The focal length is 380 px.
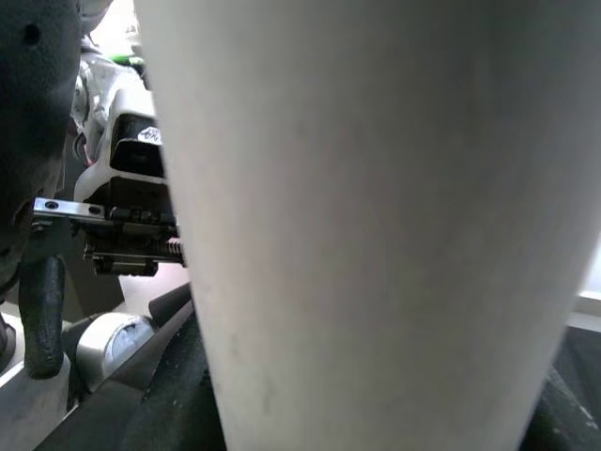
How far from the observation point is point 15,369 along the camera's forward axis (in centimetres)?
24.4

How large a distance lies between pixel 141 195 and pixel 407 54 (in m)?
0.17

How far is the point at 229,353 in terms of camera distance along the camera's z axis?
62 millimetres

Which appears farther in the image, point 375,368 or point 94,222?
point 94,222

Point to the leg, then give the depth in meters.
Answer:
(377,226), 0.047 meters

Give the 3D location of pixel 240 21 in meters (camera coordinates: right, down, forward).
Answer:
(-0.007, -0.023, 0.043)

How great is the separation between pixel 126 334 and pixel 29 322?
0.445ft

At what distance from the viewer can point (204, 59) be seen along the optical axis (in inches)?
1.83

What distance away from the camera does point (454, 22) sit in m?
0.04

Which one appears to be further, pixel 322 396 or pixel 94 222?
pixel 94 222

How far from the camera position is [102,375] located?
0.994ft

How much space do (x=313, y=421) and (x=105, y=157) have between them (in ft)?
0.51

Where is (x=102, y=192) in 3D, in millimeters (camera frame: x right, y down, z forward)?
(-94, -14, 179)

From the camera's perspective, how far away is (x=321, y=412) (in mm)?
59

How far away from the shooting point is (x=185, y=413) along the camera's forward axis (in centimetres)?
6.2

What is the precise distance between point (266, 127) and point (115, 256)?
0.18 m

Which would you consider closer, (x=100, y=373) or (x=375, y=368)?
(x=375, y=368)

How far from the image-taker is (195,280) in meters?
0.06
